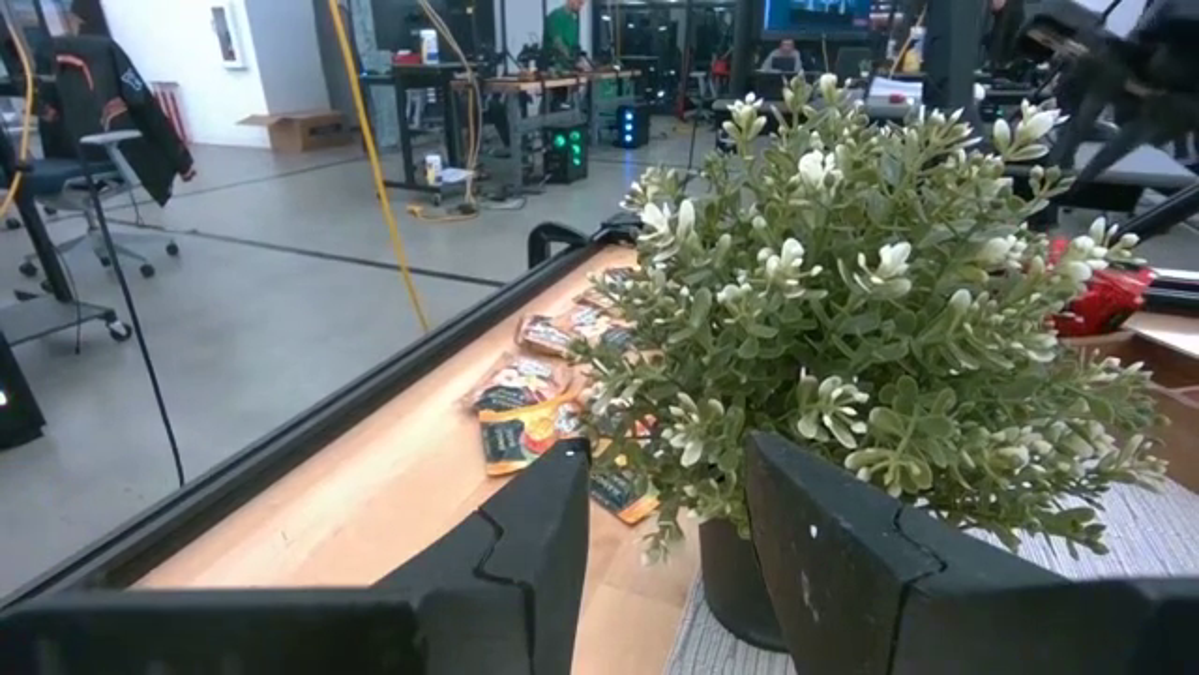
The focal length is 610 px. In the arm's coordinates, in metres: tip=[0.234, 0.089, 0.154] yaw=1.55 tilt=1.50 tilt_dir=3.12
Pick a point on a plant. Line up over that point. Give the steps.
Plant: pixel (885, 237)
Where the gripper would land: below the image
Offset right in the image ≈ 0.068 m
Offset up in the image ≈ 0.073 m
Image right, in the arm's axes = (cos(yaw), sin(yaw)) = (cos(1.55), sin(1.55)) = (0.021, 1.000)
Image up, in the arm's axes = (-sin(yaw), cos(yaw)) = (-1.000, 0.021)
Move = offset right × image right + offset up × image up = 0.068 × (0.021, 1.000) + 0.073 × (-1.000, 0.021) = (-0.072, 0.070) m
New position = tip + move = (0.234, 0.089) + (-0.072, 0.070) = (0.162, 0.159) m
Length of the move = √((-0.072)² + 0.070²) = 0.100 m
Lined up before the move (within 0.02 m)? 0.100 ≥ 0.02, so no
